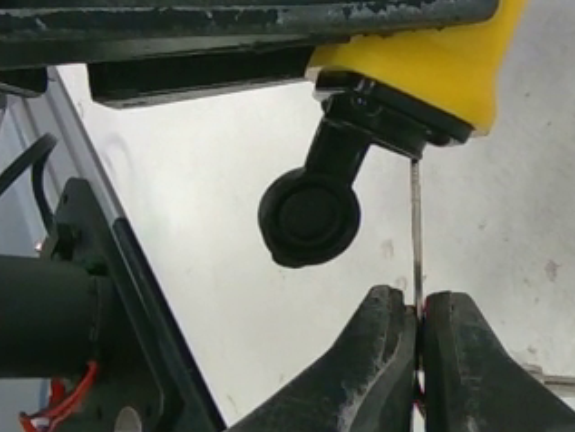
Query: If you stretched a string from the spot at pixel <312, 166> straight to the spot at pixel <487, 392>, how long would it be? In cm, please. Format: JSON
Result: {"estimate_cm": 9.2}
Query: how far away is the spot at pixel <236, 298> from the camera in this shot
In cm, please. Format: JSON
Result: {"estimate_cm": 35.3}
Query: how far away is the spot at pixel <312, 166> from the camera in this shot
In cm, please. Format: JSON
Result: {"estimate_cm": 17.5}
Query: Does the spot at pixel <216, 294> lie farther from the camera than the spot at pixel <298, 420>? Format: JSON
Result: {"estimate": true}
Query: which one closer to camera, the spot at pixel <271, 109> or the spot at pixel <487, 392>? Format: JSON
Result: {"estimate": "spot at pixel <487, 392>"}
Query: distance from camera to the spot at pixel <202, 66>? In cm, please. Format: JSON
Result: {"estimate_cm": 16.7}
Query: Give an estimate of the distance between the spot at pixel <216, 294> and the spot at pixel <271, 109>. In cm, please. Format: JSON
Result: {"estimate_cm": 8.7}
